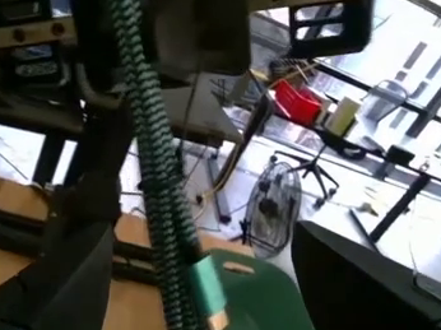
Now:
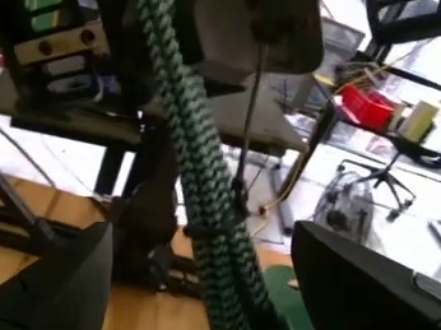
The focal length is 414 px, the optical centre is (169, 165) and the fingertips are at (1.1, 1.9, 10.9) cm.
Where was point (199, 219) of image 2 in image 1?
[154, 211]
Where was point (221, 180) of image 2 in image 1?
[174, 173]
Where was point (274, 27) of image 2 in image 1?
[216, 36]
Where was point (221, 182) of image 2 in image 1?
[173, 176]
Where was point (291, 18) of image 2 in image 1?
[228, 29]
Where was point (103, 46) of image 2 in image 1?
[72, 38]
